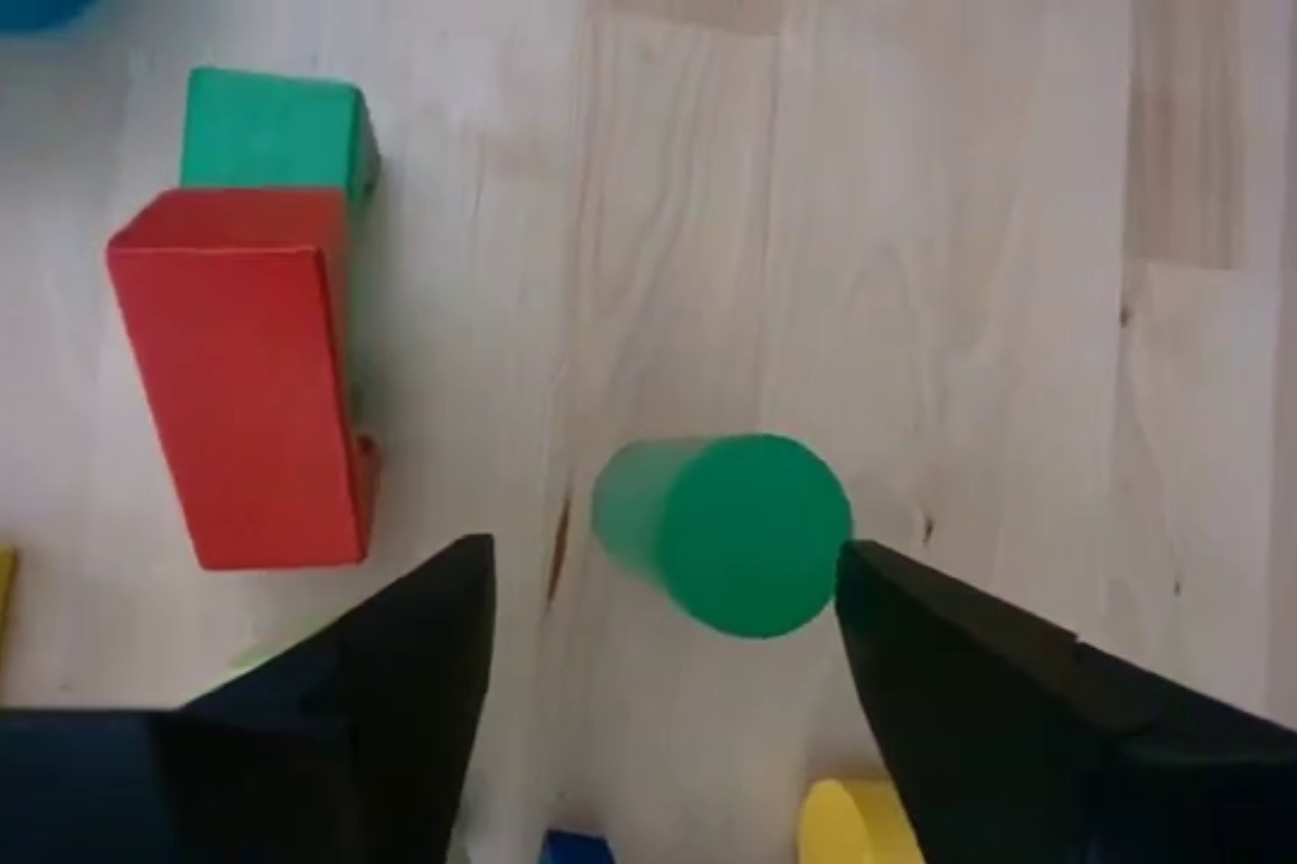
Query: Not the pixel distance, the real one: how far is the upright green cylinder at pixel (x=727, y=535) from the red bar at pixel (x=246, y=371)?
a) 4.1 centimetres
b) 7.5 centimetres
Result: b)
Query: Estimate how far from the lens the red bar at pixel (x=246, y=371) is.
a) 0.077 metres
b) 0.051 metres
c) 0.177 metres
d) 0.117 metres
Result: d)
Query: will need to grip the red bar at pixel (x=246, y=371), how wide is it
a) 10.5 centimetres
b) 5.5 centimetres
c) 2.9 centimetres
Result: c)
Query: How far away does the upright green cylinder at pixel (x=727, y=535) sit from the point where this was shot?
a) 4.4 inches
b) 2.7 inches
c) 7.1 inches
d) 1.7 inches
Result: a)
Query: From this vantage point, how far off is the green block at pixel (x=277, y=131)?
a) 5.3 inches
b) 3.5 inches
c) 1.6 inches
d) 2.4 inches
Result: a)
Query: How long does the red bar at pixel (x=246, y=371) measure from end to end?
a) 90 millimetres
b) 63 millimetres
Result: b)
